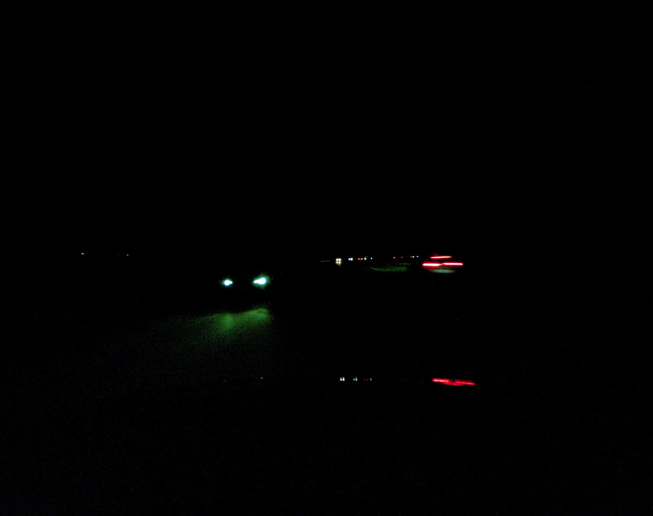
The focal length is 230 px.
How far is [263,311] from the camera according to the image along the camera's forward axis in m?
7.44

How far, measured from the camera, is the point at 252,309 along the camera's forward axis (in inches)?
310

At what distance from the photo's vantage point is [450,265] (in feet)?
39.0

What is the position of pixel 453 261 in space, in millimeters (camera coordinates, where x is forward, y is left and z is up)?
(12046, -6627, -49)

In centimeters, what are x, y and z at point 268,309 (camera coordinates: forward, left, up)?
(758, 197, -163)

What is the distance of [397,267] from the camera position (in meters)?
25.5

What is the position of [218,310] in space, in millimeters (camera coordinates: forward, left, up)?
(7739, 3676, -1693)

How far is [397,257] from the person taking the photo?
1317 inches

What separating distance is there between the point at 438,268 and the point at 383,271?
26.9ft

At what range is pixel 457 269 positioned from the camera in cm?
1187

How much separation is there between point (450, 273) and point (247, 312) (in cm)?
1006

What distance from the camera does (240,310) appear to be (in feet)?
25.3

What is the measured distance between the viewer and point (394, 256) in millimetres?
33633

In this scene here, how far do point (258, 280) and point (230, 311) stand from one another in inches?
74.7

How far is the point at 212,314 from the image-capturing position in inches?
284
